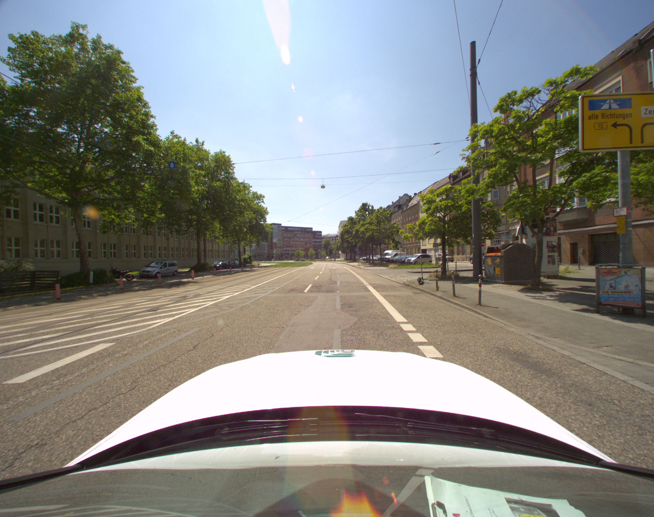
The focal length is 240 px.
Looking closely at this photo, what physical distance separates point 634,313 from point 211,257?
6341cm

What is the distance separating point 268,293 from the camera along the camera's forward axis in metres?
10.3

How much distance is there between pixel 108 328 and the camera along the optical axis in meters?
5.49

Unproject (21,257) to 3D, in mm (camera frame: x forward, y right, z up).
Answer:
(22545, -28559, -65)

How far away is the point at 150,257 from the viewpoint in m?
39.0

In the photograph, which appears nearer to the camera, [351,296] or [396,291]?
[351,296]

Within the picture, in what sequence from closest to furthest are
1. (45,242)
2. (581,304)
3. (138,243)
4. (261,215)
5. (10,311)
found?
(581,304), (10,311), (45,242), (138,243), (261,215)

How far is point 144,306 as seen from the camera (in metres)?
8.26

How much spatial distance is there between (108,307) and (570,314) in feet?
43.7

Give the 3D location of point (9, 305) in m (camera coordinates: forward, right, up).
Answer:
(9.83, -12.93, -1.91)

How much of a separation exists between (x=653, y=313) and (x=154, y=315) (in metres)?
12.1

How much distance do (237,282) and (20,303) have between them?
8.99 m

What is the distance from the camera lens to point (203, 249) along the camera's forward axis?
2190 inches

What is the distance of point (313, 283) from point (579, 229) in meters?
24.5

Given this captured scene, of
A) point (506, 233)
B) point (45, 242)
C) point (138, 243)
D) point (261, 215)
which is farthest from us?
point (261, 215)

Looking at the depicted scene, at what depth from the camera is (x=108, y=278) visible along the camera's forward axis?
64.5ft

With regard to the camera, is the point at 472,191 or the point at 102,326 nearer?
the point at 102,326

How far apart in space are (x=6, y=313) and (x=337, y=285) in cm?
1174

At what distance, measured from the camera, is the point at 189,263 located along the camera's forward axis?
48837 millimetres

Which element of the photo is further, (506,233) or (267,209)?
(267,209)

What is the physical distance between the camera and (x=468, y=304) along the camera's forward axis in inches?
283

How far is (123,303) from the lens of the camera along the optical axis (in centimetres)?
903

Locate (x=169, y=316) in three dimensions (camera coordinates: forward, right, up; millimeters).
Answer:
(6485, -4288, -1546)
